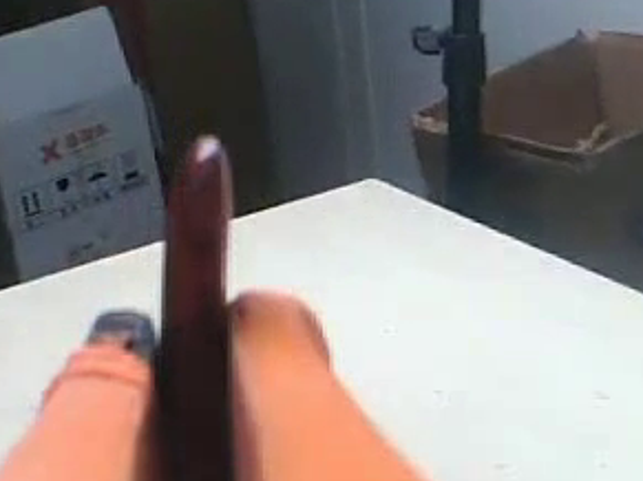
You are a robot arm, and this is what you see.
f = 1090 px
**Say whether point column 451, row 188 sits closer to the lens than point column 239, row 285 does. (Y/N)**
N

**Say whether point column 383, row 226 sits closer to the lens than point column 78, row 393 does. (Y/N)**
N

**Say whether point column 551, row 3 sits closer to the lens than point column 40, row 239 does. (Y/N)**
Y

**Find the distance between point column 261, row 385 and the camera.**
about 9.6 centimeters

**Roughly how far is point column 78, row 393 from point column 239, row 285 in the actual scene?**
about 46.2 centimeters

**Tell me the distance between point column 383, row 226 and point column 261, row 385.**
about 51.6 centimeters

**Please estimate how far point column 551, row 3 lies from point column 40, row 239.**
about 63.9 centimeters

